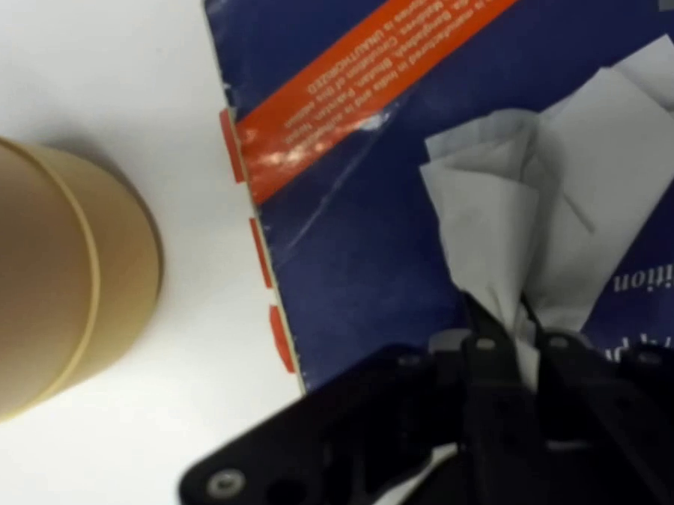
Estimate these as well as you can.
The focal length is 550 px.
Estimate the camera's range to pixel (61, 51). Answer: about 22.0 centimetres
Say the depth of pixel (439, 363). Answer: about 12.6 centimetres
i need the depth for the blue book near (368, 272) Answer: about 17.7 centimetres
